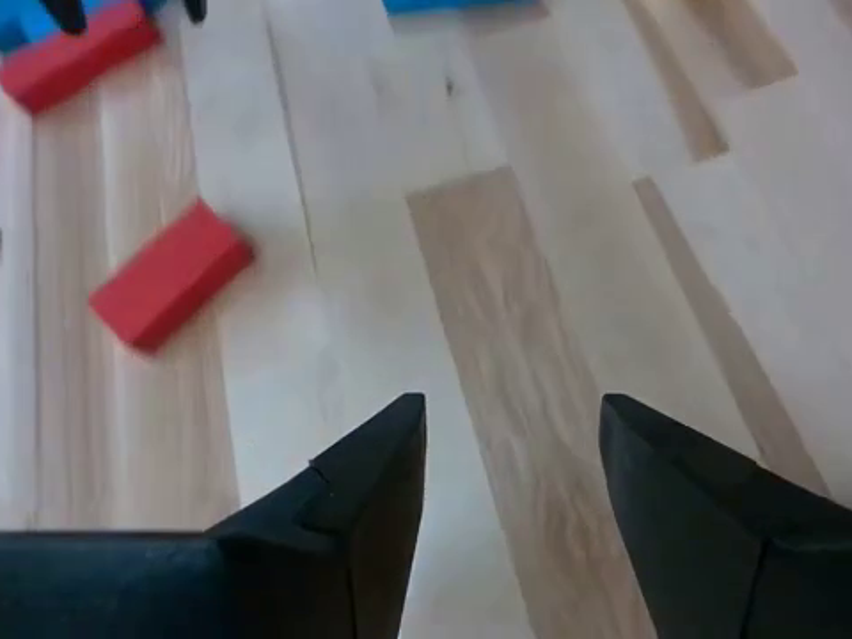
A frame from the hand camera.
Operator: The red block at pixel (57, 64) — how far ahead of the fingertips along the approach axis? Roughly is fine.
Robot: Roughly 20 cm.
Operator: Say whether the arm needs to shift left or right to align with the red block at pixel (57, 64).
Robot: It's left for the red block at pixel (57, 64).
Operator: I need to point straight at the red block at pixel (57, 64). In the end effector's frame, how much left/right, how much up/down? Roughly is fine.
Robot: The gripper should go 21 cm left and 8 cm up.
